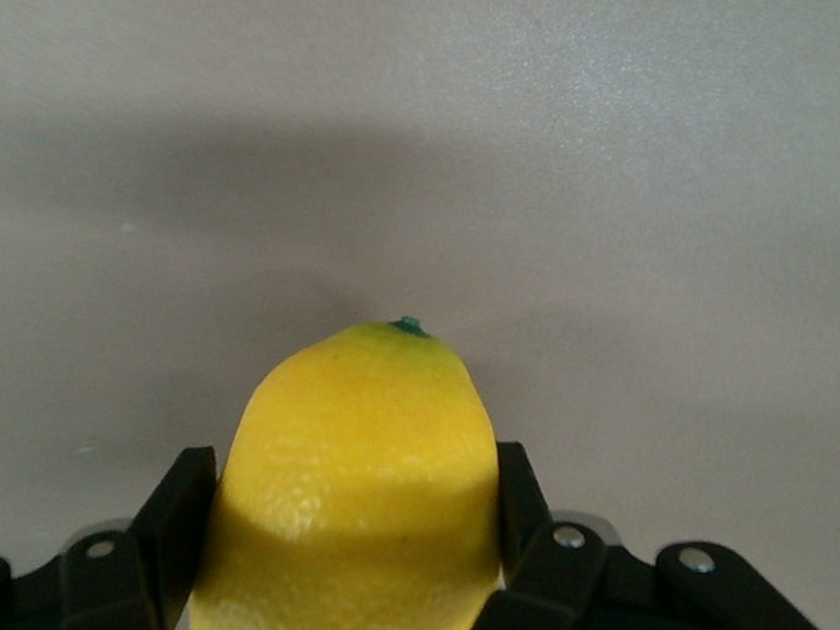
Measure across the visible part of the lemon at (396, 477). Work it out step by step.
Real span ≈ 5.6 cm
Edges: (221, 477), (497, 477)
Apparent span = 497 - 221 = 276 px
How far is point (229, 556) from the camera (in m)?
0.123
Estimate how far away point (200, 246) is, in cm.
21.0
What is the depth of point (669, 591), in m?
0.101
